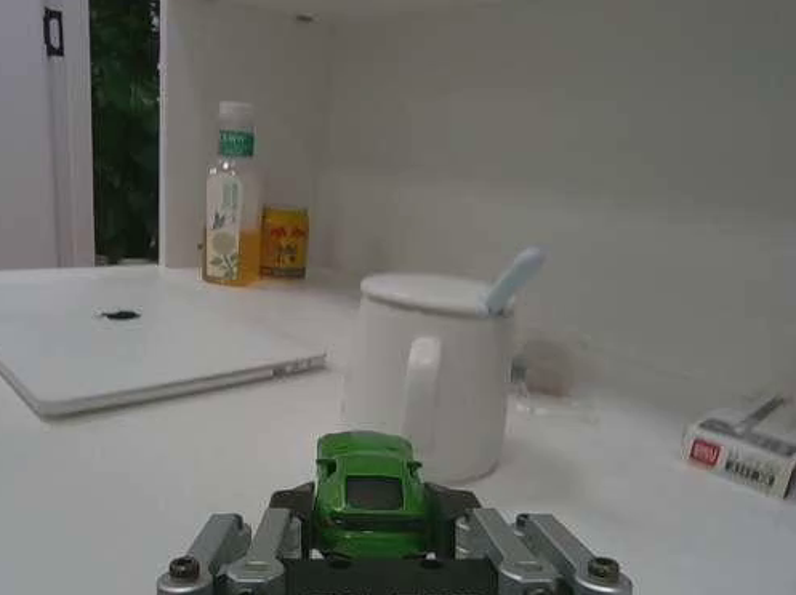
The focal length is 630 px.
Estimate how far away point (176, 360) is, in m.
0.441
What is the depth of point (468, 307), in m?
0.303
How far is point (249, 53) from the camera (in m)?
0.794
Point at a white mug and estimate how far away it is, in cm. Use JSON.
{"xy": [428, 376], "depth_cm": 28.3}
